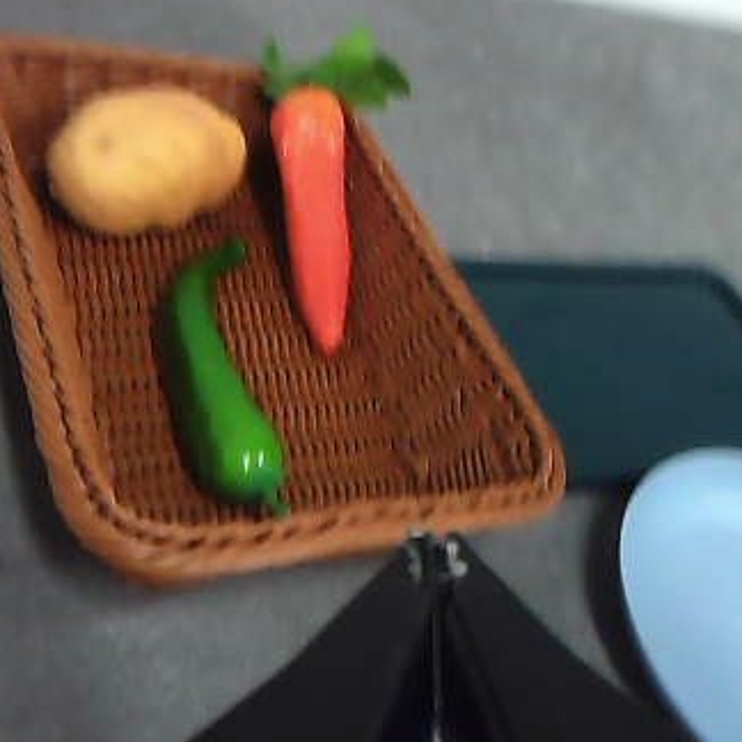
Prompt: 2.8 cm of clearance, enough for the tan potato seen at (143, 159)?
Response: No.

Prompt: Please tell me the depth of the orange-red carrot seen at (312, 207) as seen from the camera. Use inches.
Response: 19.4 in.

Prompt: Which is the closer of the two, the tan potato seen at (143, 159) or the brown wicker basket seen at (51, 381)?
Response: The brown wicker basket.

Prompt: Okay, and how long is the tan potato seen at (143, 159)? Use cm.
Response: 8.9 cm.

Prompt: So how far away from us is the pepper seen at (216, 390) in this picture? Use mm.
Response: 400 mm.

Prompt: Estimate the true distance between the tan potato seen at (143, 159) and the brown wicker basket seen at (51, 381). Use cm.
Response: 14.1 cm.

